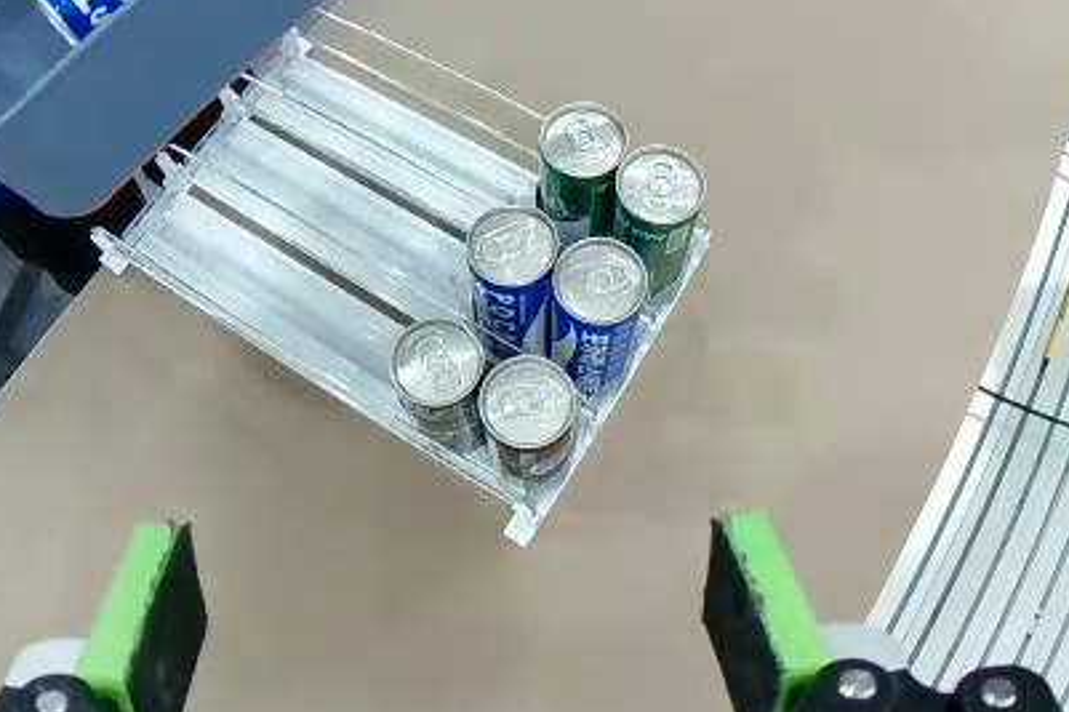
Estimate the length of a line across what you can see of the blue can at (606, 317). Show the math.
True size: about 4.6 cm
Edges: (553, 317), (638, 317)
Apparent size = 638 - 553 = 85 px
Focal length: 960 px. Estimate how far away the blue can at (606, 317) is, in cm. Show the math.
Distance = focal length * true size / apparent size = 960 * 4.6 / 85 = 52.0 cm
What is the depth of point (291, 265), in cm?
68.7
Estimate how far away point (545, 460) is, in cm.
52.9
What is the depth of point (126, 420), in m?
0.648
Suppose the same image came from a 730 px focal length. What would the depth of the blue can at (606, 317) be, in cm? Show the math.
Distance = focal length * true size / apparent size = 730 * 4.6 / 85 = 39.5 cm
